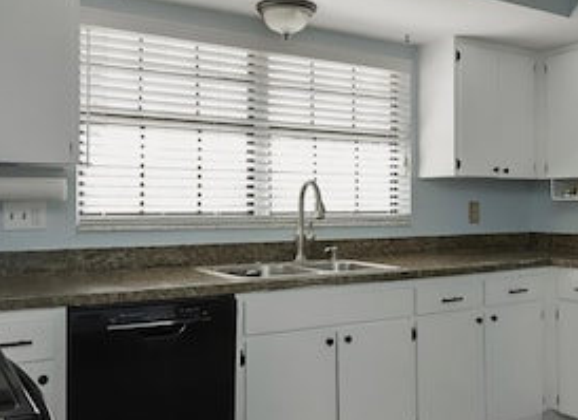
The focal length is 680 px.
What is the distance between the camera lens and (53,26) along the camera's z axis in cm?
256

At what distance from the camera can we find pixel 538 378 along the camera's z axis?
3588 mm

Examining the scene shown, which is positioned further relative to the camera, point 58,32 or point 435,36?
point 435,36

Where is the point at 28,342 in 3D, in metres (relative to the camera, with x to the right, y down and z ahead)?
(-0.84, 0.43, 2.28)

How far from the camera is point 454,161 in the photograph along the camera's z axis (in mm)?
3704

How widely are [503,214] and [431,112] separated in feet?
3.01

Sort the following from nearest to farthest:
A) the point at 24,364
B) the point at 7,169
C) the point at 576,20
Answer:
the point at 24,364 → the point at 7,169 → the point at 576,20

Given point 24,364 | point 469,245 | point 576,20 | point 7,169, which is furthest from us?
point 469,245

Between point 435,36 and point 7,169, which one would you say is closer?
point 7,169

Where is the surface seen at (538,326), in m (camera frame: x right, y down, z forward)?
(1.33, 0.61, 3.60)

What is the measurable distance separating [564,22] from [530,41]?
424mm

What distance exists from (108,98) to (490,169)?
211 centimetres

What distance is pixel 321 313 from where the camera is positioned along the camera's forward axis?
2.85 meters

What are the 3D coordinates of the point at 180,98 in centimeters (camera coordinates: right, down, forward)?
(-51, -53, 321)

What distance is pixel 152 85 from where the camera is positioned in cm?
315

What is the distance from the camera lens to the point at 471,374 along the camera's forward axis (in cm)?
332

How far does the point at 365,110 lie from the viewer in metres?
3.79

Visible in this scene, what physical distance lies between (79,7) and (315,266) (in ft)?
5.28

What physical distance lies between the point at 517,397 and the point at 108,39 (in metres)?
2.66

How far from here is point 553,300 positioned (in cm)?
361

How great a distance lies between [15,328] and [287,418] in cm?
113

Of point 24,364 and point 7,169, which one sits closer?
point 24,364

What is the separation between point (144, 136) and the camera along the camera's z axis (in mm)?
3137
